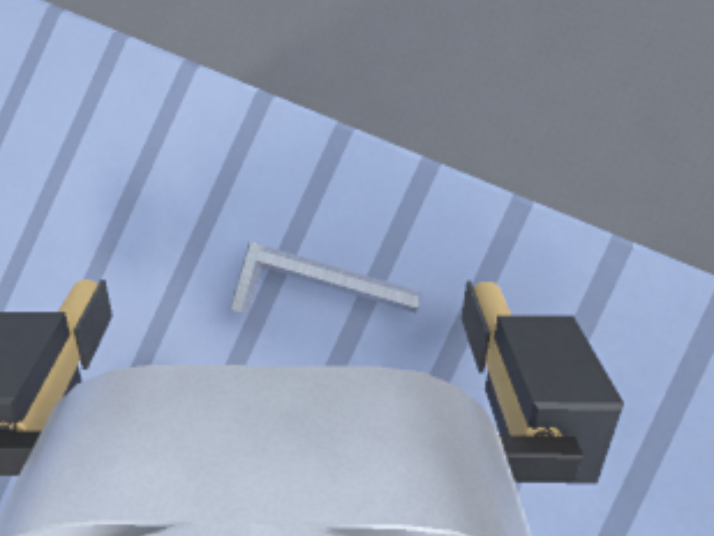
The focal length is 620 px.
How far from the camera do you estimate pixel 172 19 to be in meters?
1.203

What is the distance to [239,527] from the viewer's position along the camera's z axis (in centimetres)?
8.7

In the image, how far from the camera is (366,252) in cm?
21.1

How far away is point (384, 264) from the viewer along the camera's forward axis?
210 millimetres

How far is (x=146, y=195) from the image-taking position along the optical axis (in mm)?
222

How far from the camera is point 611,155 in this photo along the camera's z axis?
3.552 feet

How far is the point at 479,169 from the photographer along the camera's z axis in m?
1.112

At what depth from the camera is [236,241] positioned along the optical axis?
21.7 cm
